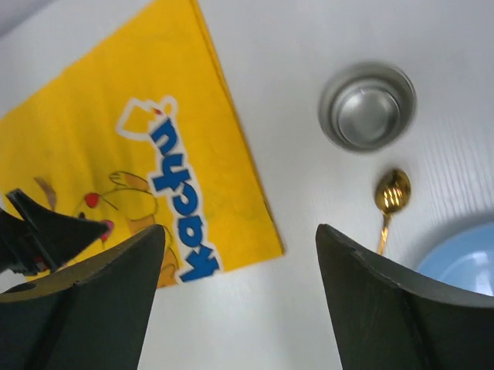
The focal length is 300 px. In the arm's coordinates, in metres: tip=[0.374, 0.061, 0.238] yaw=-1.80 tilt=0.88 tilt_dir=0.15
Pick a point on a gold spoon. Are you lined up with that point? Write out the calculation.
Gold spoon: pixel (391, 196)
Where the gripper would land if it went straight down: (320, 191)
Error right in the image ≈ 0.075 m
Error up in the image ≈ -0.001 m
Image right, in the arm's axes = (cos(yaw), sin(yaw)) = (cos(-1.80), sin(-1.80)) = (-0.227, -0.974)
Image up, in the arm's axes = (-sin(yaw), cos(yaw)) = (0.974, -0.227)
Move = error right · image right + error up · image up = 0.075 · (-0.227, -0.974) + (-0.001) · (0.974, -0.227) = (-0.018, -0.073) m
Goal = tip + move = (0.374, 0.061) + (-0.018, -0.073) = (0.356, -0.012) m
Distance to move = √((-0.018)² + (-0.073)²) = 0.075 m
Lined up (within 0.02 m)? 0.075 ≥ 0.02, so no
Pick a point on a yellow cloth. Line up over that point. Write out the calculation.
Yellow cloth: pixel (131, 135)
Where the gripper would land if it went straight down: (320, 191)
Error right in the image ≈ -0.286 m
Error up in the image ≈ 0.075 m
Image right, in the arm's axes = (cos(yaw), sin(yaw)) = (cos(-1.80), sin(-1.80)) = (-0.227, -0.974)
Image up, in the arm's axes = (-sin(yaw), cos(yaw)) = (0.974, -0.227)
Move = error right · image right + error up · image up = -0.286 · (-0.227, -0.974) + 0.075 · (0.974, -0.227) = (0.138, 0.262) m
Goal = tip + move = (0.374, 0.061) + (0.138, 0.262) = (0.512, 0.323) m
Distance to move = √(0.138² + 0.262²) = 0.296 m
Already lined up (within 0.02 m)? 0.296 ≥ 0.02, so no
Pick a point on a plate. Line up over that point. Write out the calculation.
Plate: pixel (460, 262)
Where the gripper would land if it went straight down: (320, 191)
Error right in the image ≈ 0.142 m
Error up in the image ≈ -0.066 m
Image right, in the arm's axes = (cos(yaw), sin(yaw)) = (cos(-1.80), sin(-1.80)) = (-0.227, -0.974)
Image up, in the arm's axes = (-sin(yaw), cos(yaw)) = (0.974, -0.227)
Move = error right · image right + error up · image up = 0.142 · (-0.227, -0.974) + (-0.066) · (0.974, -0.227) = (-0.097, -0.123) m
Goal = tip + move = (0.374, 0.061) + (-0.097, -0.123) = (0.277, -0.062) m
Distance to move = √((-0.097)² + (-0.123)²) = 0.157 m
Already lined up (within 0.02 m)? 0.157 ≥ 0.02, so no
